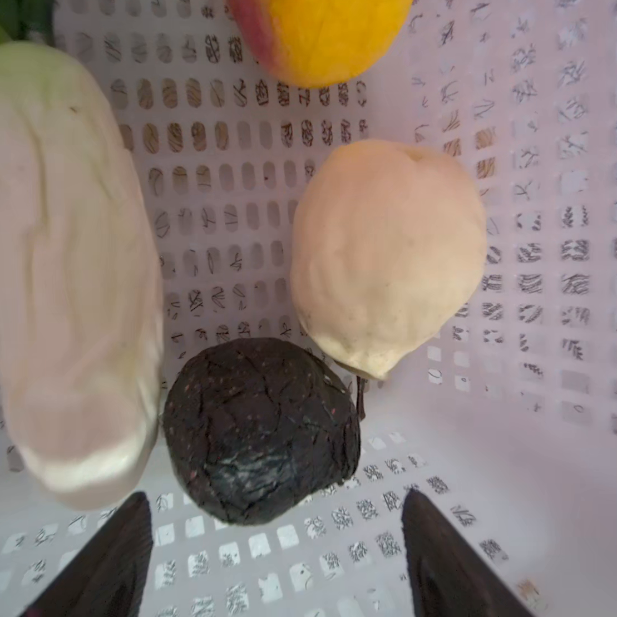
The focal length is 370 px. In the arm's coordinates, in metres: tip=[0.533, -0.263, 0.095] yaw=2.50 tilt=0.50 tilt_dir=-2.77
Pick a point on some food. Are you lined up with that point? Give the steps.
Food: at (260, 423)
Spot straight below the gripper: (257, 474)
Error right in the image ≈ 0.001 m
Error up in the image ≈ 0.014 m
Image right, in the arm's axes = (cos(yaw), sin(yaw)) = (cos(2.50), sin(2.50)) = (-0.801, 0.598)
Image up, in the arm's axes = (-sin(yaw), cos(yaw)) = (-0.598, -0.801)
Move = error right × image right + error up × image up = 0.001 × (-0.801, 0.598) + 0.014 × (-0.598, -0.801) = (-0.009, -0.011) m
New position = tip + move = (0.533, -0.263) + (-0.009, -0.011) = (0.524, -0.274) m
Length of the move = √((-0.009)² + (-0.011)²) = 0.014 m
Lined up (within 0.02 m)? 0.014 < 0.02, so yes
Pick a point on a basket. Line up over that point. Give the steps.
Basket: at (557, 416)
Spot straight below the gripper: (257, 474)
Error right in the image ≈ 0.101 m
Error up in the image ≈ 0.012 m
Image right, in the arm's axes = (cos(yaw), sin(yaw)) = (cos(2.50), sin(2.50)) = (-0.801, 0.598)
Image up, in the arm's axes = (-sin(yaw), cos(yaw)) = (-0.598, -0.801)
Move = error right × image right + error up × image up = 0.101 × (-0.801, 0.598) + 0.012 × (-0.598, -0.801) = (-0.088, 0.051) m
New position = tip + move = (0.533, -0.263) + (-0.088, 0.051) = (0.445, -0.212) m
Length of the move = √((-0.088)² + 0.051²) = 0.102 m
Lined up already (within 0.02 m)? 0.102 ≥ 0.02, so no
